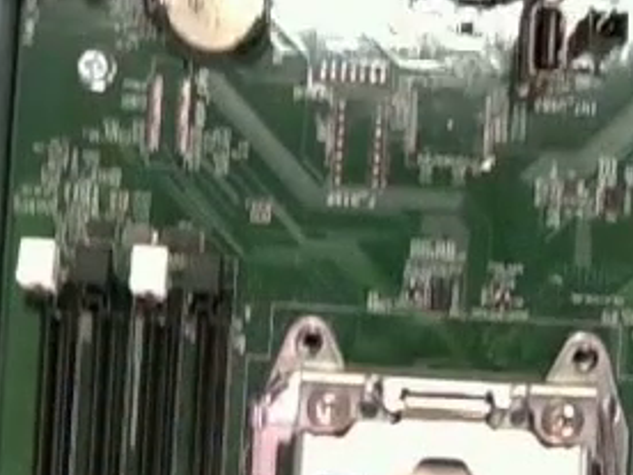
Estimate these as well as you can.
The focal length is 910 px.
(1) Distance of the cpu cover at pixel <436, 405> from the lens (mm)? Roughly is fine.
Solution: 176 mm
(2) So how far away from us is the point at <69, 304> in this picture (mm)? Roughly is fine.
Solution: 179 mm
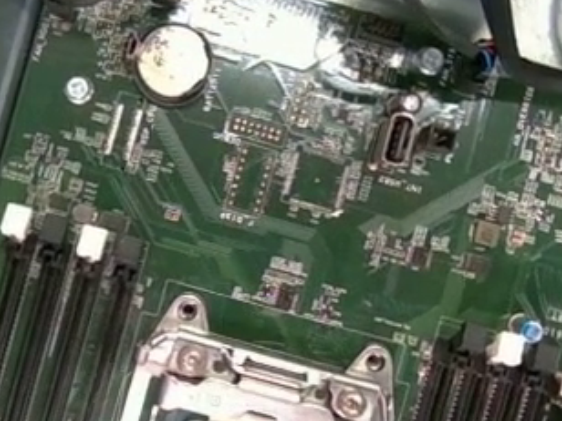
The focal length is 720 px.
(3) Distance of the point at <307, 316> from the lens (mm)? Roughly is fine.
Solution: 208 mm
(4) So how far away from us is the coin battery at pixel <170, 62> in this picture (mm)? Roughly is fine.
Solution: 200 mm
